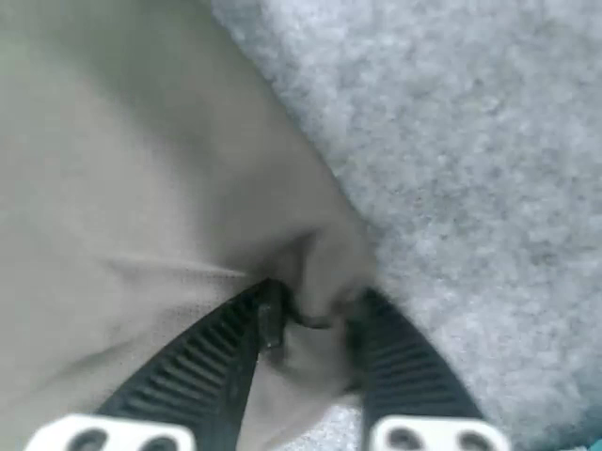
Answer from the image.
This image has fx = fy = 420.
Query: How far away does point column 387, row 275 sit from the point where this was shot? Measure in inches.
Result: The depth is 4.8 inches.
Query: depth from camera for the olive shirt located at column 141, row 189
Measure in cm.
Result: I'd estimate 11.2 centimeters.
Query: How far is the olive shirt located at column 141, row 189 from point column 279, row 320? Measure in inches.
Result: Around 2.0 inches, point to point.
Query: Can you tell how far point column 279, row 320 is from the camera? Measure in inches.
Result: I'd estimate 4.7 inches.
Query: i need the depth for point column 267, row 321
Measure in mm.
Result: Looks like 117 millimeters.
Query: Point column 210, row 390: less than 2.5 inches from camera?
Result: no
